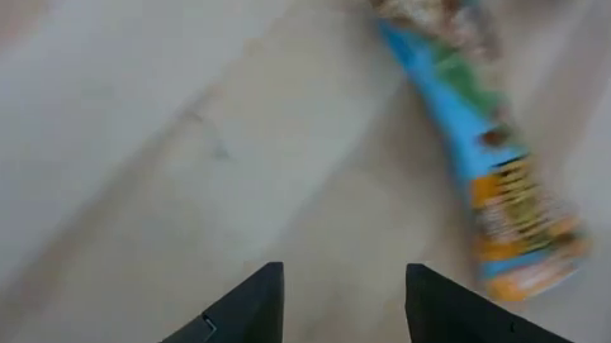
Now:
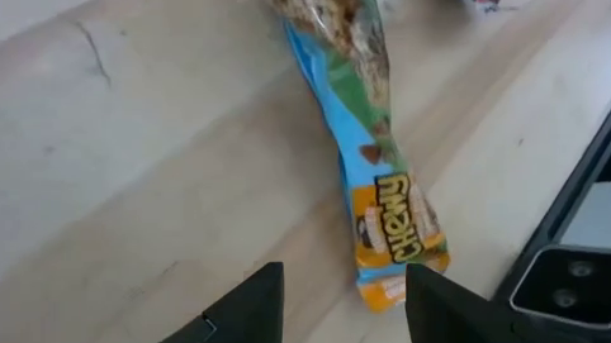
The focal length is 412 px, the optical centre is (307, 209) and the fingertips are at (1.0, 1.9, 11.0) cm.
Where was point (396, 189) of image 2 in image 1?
[516, 175]
